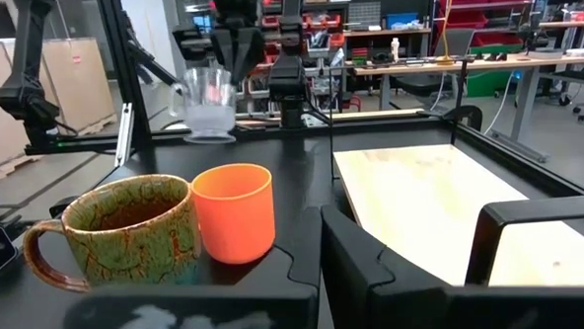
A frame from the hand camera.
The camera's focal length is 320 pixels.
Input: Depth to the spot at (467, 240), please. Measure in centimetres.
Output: It's about 30.6 centimetres away.
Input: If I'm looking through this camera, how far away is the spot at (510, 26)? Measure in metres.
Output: It's about 3.589 metres away.
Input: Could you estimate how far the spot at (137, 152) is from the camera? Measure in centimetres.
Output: Roughly 72.6 centimetres.
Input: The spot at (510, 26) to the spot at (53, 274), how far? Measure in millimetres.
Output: approx 4560 millimetres
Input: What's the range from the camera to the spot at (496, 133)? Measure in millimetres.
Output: Close to 3001 millimetres.
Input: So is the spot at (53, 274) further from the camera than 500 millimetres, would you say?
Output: No.
